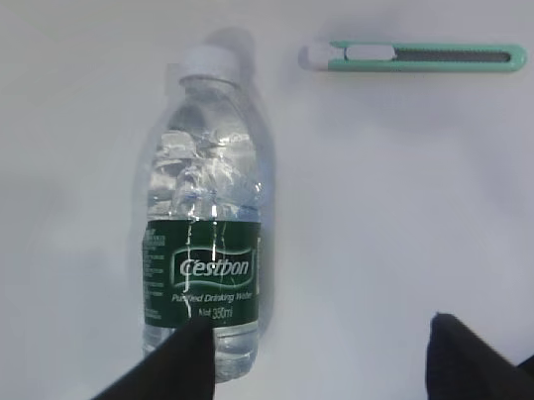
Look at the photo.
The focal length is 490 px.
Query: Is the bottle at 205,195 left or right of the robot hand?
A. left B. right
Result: A
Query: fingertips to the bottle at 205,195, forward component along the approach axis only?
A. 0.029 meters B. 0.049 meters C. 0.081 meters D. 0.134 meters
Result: D
